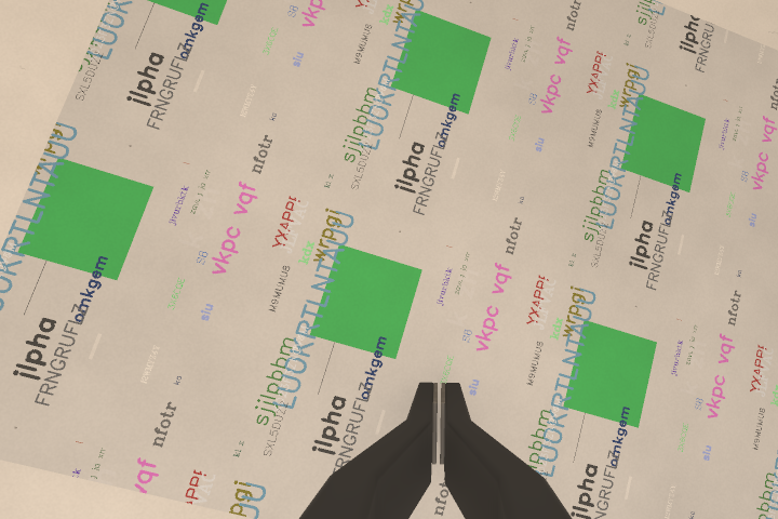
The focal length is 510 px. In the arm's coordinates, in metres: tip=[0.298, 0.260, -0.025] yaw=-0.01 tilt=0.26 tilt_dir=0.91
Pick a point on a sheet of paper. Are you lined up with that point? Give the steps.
Sheet of paper: at (453, 233)
Going straight down, the gripper lands at: (436, 408)
Gap right in the picture ≈ 0.004 m
Gap up in the picture ≈ 0.057 m
Picture right, in the arm's axes = (cos(yaw), sin(yaw)) = (cos(-0.01), sin(-0.01)) = (1.000, -0.010)
Picture up, in the arm's axes = (-sin(yaw), cos(yaw)) = (0.010, 1.000)
Move = gap right · picture right + gap up · picture up = 0.004 · (1.000, -0.010) + 0.057 · (0.010, 1.000) = (0.005, 0.057) m
Goal = tip + move = (0.298, 0.260) + (0.005, 0.057) = (0.303, 0.317) m
Distance to move = √(0.005² + 0.057²) = 0.057 m
Lined up (within 0.02 m)? 0.057 ≥ 0.02, so no
